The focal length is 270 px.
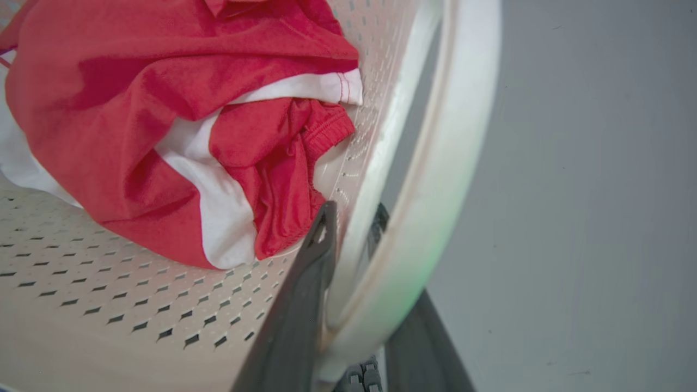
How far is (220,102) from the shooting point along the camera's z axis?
171mm

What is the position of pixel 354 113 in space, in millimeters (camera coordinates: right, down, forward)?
(7, -64, 217)

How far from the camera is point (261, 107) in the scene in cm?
18.5

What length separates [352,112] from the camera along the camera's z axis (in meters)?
0.22

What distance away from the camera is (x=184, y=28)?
16.3cm

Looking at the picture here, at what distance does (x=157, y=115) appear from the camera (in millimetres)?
153

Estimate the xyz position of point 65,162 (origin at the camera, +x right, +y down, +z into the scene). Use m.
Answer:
(-0.170, -0.018, 0.155)

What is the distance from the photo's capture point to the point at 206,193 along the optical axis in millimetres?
177

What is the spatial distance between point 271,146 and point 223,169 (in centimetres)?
3.7

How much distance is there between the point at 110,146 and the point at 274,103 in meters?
0.10

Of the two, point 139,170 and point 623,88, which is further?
point 623,88

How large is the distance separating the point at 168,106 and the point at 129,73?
0.100 ft

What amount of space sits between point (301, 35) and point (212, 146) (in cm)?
9.9

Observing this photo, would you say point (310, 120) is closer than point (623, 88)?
Yes

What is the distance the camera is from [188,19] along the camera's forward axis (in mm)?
163

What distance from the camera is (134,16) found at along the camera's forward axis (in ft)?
0.50

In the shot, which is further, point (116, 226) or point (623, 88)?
point (623, 88)

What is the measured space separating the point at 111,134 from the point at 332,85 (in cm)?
14.4

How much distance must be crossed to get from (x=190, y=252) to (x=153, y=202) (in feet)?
0.14

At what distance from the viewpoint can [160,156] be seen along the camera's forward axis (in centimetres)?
16.4

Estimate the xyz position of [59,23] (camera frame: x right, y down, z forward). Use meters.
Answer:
(-0.162, -0.095, 0.139)
